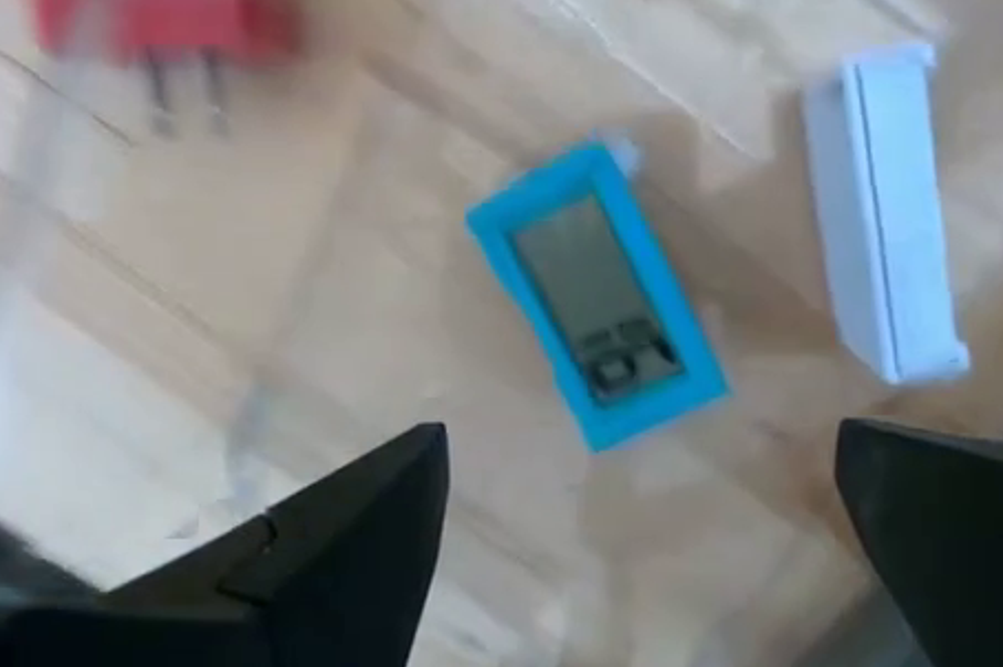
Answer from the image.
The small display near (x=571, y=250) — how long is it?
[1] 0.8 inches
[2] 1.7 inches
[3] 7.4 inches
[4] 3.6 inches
2
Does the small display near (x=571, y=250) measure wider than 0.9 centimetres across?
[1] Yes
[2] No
1
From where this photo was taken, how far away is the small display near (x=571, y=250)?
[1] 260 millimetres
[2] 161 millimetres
2
